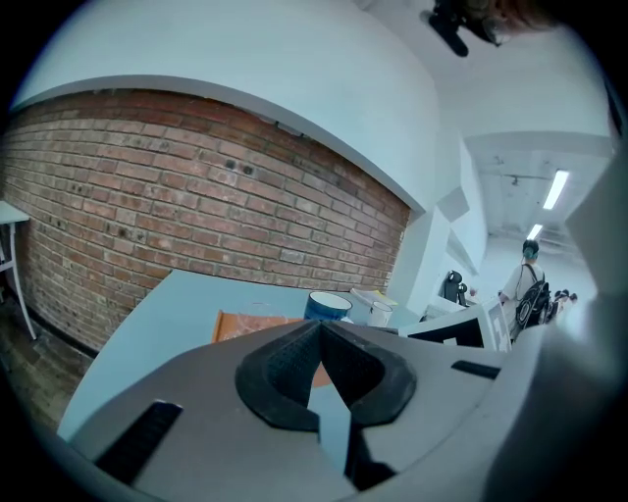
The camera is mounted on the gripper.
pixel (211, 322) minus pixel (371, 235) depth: -55.4 cm
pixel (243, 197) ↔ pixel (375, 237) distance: 73.7 cm
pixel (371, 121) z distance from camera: 53.7 cm
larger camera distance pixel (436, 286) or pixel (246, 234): pixel (436, 286)
